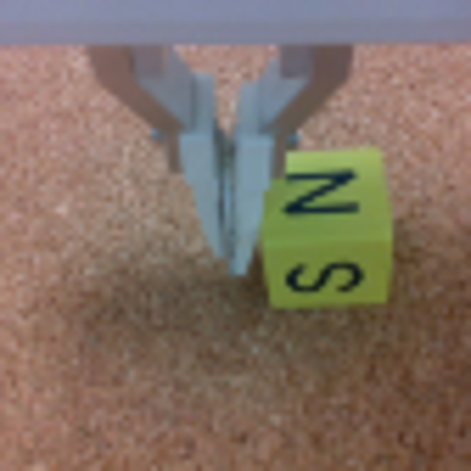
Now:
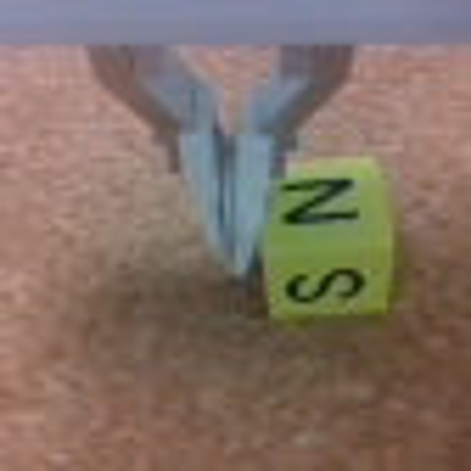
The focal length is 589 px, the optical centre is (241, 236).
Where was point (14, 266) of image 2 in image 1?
[192, 230]
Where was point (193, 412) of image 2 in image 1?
[407, 380]
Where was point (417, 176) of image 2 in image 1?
out of view
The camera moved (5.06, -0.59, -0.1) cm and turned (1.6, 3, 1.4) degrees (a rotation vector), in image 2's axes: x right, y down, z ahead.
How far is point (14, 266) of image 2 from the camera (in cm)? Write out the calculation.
In image 1: (192, 230)
Lens distortion: small
Corrected for the turn = (192, 230) rotated by (-1.6, -3, -1.4) degrees = (161, 248)
Disparity in x = 161 - 14 = 147 px
Pixels from centre = 161 - 241 = -80 px
Depth = (focal length * move right - pixels from centre * move ahead) / disparity = (589 * 5.06 - (-80) * (-0.1)) / 147 = (2980.34 - 8) / 147 = 2972.34 / 147 = 20.2 cm
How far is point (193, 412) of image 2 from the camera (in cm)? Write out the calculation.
In image 1: (407, 380)
Lens distortion: small
Corrected for the turn = (407, 380) rotated by (-1.6, -3, -1.4) degrees = (379, 392)
Disparity in x = 379 - 193 = 186 px
Pixels from centre = 379 - 241 = 138 px
Depth = (focal length * move right - pixels from centre * move ahead) / disparity = (589 * 5.06 - 138 * (-0.1)) / 186 = (2980.34 - (-13.8)) / 186 = 2994.14 / 186 = 16.1 cm
